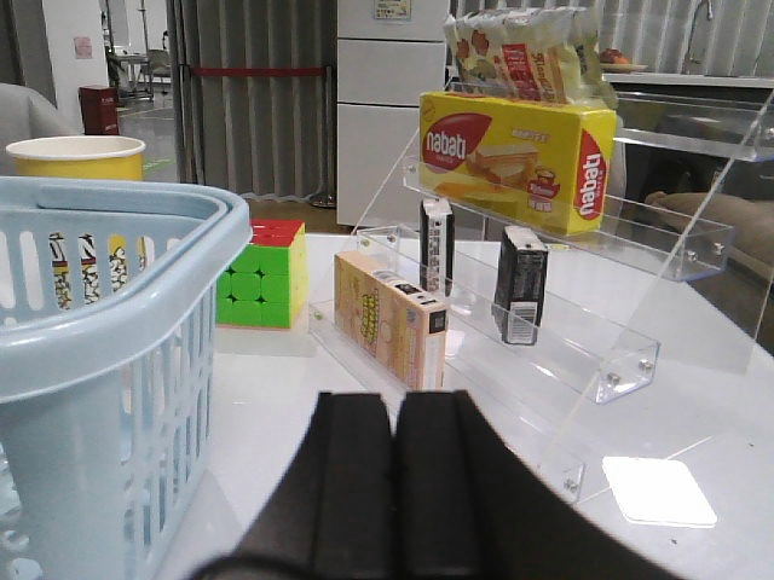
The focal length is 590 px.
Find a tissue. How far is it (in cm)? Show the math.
Position in the image: (521, 284)
Opposite edges: (512, 343), (528, 228)
Apparent size = √((528 − 512)² + (343 − 228)²) = 116 px
Real size ≈ 8.4 cm
Distance from the camera = focal length × real size / apparent size = 590 × 8.4 / 116 = 42.7 cm
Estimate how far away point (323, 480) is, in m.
0.086
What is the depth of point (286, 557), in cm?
7.1
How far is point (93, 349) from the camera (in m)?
0.196
